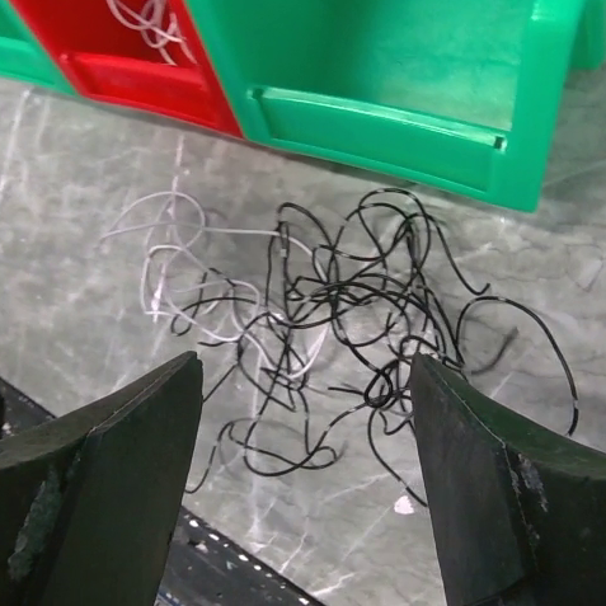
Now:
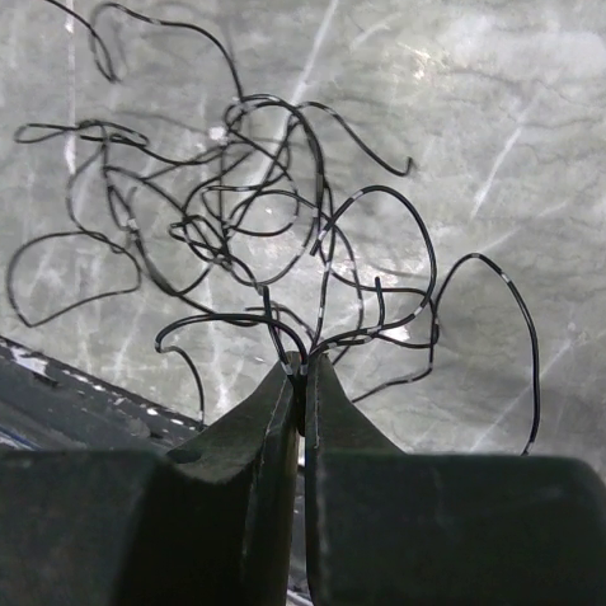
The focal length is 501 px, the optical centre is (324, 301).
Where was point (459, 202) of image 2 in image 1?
hidden
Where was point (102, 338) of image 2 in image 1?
hidden
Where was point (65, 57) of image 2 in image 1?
[163, 232]
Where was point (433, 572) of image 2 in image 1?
on the gripper
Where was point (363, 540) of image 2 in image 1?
on the gripper
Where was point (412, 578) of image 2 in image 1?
on the gripper
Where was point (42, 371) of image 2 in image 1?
hidden
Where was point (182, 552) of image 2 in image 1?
on the gripper
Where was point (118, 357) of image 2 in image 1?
hidden
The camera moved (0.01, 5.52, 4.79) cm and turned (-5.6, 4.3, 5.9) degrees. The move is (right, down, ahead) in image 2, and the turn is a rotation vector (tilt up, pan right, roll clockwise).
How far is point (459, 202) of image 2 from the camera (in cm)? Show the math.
Match in image 1: hidden, so can't triangulate
Depth ≈ 16.6 cm
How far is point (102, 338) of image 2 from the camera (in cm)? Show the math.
Match in image 1: hidden, so can't triangulate
Depth ≈ 25.9 cm
